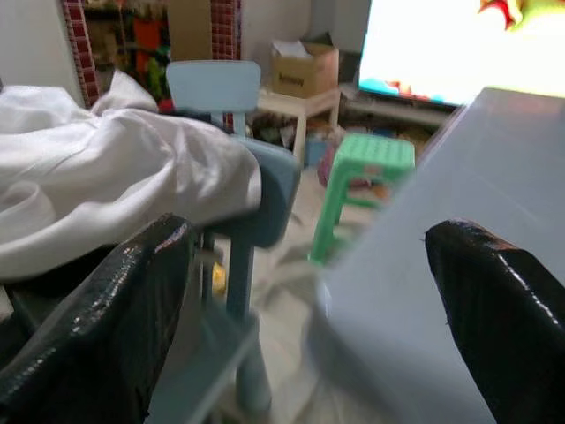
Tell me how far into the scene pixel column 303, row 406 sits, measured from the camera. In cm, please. 88 cm from the camera.
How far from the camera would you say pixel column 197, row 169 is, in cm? Pixel column 197, row 169 sits about 47 cm away.
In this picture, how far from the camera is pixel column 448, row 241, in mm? The camera is 91 mm from pixel column 448, row 241.
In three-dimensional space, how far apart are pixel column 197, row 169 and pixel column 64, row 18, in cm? Estimated: 106 cm.
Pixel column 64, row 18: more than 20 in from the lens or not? yes
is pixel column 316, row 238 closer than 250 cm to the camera yes
